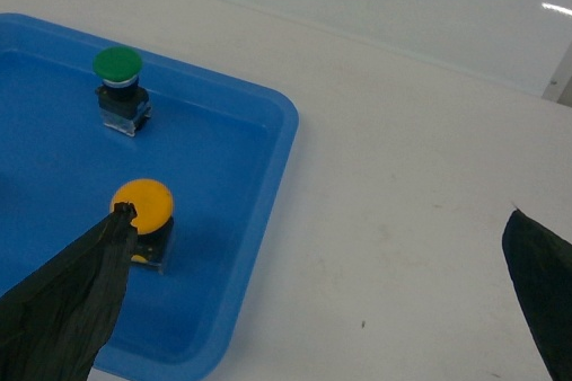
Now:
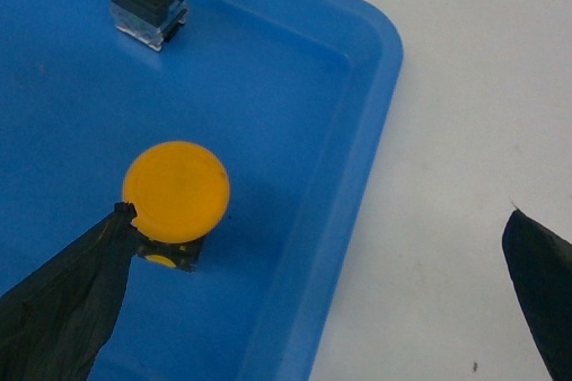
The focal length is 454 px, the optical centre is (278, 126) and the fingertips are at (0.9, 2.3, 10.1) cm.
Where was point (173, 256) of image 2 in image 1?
[144, 254]
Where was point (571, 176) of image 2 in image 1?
[435, 192]
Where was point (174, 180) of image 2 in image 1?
[139, 200]
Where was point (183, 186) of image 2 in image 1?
[145, 202]
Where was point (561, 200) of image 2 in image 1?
[427, 208]
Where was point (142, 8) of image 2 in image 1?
[120, 109]
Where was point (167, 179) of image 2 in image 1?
[135, 199]
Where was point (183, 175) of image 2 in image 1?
[144, 196]
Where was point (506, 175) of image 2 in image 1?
[385, 195]
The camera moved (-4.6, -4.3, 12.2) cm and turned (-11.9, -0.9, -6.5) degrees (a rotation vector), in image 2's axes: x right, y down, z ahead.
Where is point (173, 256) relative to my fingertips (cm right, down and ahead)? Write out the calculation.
Same point in image 1: (144, 254)
Lens distortion: small
Corrected for the turn = (144, 254) rotated by (11.9, 0.9, 6.5) degrees = (148, 142)
Shift in y = 142 − 256 = -114 px
Pixels from centre = 142 − 126 = 16 px
Depth = (focal length × move down − pixels from centre × move ahead) / shift = (454 × (-4.3) − 16 × 12.2) / (-114) = (-1952.2 − 195.2) / (-114) = -2147.4 / (-114) = 18.8 cm
Right of the camera = (x − centre x) × depth / focal length = (173 − 278) × 18.8 / 454 = -4.3 cm
Down from the camera = (y − centre y) × depth / focal length = (256 − 126) × 18.8 / 454 = 5.4 cm
Offset = (right, down, depth) − fingertips = (-4.3, 5.4, 18.8) − (0.9, 2.3, 10.1) = (-5.2, 3.1, 8.7) cm
Would closing now pinch that exact spot? no
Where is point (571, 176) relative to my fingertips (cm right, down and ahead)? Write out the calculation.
Same point in image 1: (435, 192)
Lens distortion: small
Corrected for the turn = (435, 192) rotated by (11.9, 0.9, 6.5) degrees = (438, 115)
Shift in x = 438 − 571 = -133 px
Pixels from centre = 438 − 278 = 160 px
Depth = (focal length × move right − pixels from centre × move ahead) / shift = (454 × (-4.6) − 160 × 12.2) / (-133) = (-2088.4 − 1952) / (-133) = -4040.4 / (-133) = 30.4 cm
Right of the camera ≈ 19.8 cm
Down from the camera ≈ 3.3 cm
Offset = (right, down, depth) − fingertips = (19.8, 3.3, 30.4) − (0.9, 2.3, 10.1) = (18.9, 1.0, 20.3) cm
Would closing now pinch that exact spot? no
